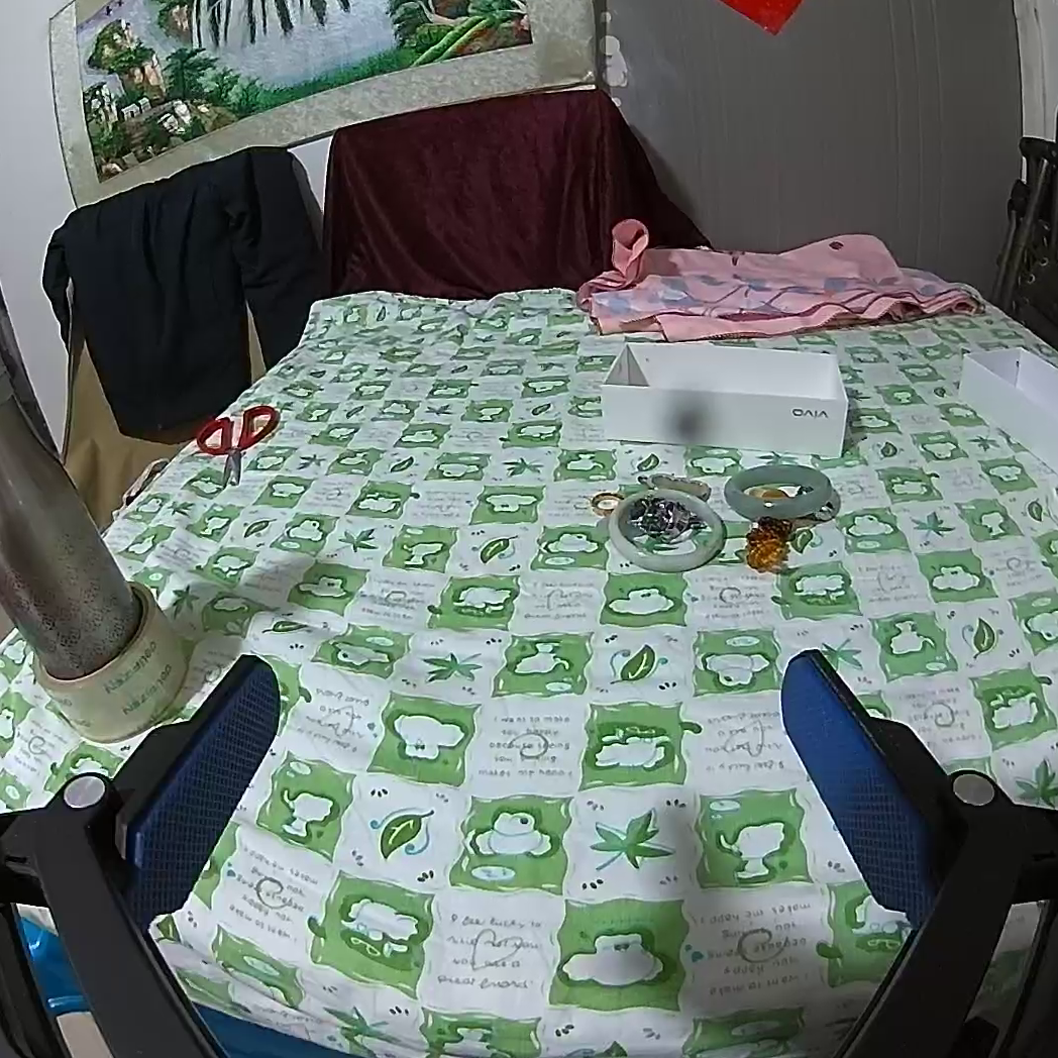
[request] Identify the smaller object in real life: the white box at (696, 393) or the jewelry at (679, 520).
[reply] The jewelry
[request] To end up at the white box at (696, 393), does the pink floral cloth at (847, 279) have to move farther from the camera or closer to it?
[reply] Closer
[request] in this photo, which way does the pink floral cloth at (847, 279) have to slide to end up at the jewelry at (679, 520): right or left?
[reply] Left
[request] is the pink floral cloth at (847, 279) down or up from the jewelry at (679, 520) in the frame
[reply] Up
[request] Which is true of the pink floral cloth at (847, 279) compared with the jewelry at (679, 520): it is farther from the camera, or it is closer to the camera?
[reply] Farther
